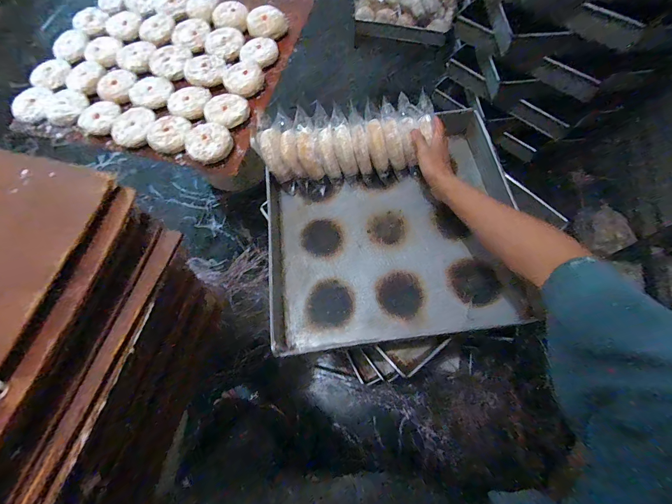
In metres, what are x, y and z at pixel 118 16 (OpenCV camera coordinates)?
(-0.549, -0.594, 0.780)

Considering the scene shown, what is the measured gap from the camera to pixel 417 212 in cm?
57.3

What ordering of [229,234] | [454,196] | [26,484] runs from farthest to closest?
[229,234] > [454,196] > [26,484]

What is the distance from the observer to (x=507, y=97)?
0.852m

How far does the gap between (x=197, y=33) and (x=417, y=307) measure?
82.2cm

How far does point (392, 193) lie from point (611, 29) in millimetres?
477

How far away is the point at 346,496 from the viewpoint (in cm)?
69.4

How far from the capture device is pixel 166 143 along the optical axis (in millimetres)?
631

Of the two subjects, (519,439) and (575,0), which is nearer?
(575,0)

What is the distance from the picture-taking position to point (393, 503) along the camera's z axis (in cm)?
68.2

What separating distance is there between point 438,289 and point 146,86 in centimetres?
76.5

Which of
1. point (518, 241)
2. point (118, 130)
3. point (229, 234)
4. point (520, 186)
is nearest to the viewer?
point (518, 241)

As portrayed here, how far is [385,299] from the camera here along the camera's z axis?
0.509 metres

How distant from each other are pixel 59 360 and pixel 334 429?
0.689 m

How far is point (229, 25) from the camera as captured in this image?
2.454ft

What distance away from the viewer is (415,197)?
1.895ft

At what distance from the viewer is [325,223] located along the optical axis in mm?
570

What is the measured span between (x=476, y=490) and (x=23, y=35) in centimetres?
263.8

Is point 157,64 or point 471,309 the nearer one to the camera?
point 471,309

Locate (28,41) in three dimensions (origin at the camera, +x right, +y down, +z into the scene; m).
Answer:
(-1.553, -1.064, 1.565)

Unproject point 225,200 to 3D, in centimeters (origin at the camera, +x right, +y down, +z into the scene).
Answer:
(-37.7, -17.6, 104.5)

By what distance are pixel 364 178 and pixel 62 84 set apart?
746mm

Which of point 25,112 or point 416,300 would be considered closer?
point 416,300
